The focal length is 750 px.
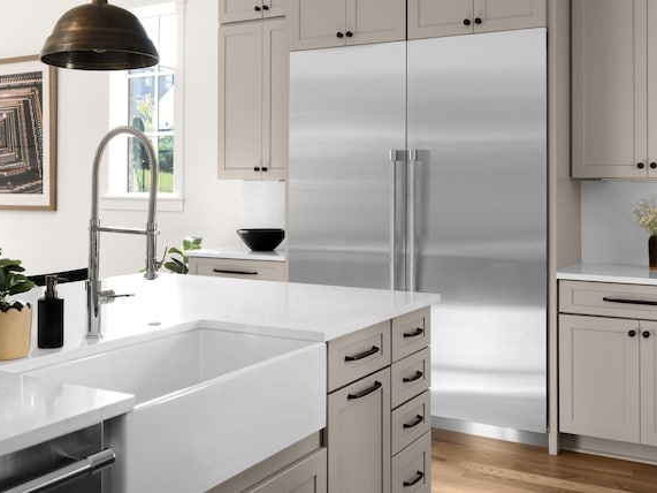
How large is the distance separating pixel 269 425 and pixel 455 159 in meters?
2.37

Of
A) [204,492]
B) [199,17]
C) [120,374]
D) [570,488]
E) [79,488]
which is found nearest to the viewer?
[79,488]

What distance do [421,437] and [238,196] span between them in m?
3.02

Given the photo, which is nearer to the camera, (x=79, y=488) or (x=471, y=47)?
(x=79, y=488)

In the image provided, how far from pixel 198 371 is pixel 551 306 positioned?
2068mm

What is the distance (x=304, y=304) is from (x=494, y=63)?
1.89 meters

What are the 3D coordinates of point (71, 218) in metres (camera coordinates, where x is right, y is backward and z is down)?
(-2.12, -6.12, -0.23)

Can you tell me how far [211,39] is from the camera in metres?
5.34

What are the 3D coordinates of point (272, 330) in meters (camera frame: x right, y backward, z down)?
(-0.15, -2.01, 0.22)

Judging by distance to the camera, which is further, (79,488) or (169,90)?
(169,90)

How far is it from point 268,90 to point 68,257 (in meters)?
2.68

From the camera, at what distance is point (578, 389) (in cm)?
360

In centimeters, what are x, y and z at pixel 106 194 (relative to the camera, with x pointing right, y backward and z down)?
(-176, -587, -41)

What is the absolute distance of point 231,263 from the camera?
448 cm

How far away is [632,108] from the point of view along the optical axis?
3.66m

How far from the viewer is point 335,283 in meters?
4.13

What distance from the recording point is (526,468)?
346 cm

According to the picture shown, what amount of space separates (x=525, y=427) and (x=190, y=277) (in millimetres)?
1818

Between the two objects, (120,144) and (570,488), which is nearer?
(570,488)

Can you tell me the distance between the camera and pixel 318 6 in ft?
13.5

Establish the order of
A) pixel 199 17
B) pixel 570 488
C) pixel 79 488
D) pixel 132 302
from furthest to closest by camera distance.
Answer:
pixel 199 17 → pixel 570 488 → pixel 132 302 → pixel 79 488

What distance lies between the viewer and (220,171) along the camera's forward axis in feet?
15.5

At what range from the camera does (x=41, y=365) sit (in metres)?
1.63
